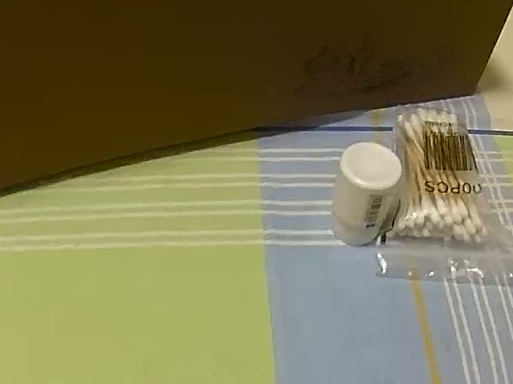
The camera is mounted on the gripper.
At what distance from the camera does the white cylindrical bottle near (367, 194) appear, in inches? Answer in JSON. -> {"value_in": 8.7}
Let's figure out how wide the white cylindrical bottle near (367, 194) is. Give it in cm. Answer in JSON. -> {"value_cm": 3.0}
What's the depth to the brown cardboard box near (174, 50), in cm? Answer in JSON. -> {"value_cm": 22.0}
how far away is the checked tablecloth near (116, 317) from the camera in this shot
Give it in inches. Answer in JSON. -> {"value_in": 9.3}
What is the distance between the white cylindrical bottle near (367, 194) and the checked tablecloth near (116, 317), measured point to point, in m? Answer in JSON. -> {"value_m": 0.121}
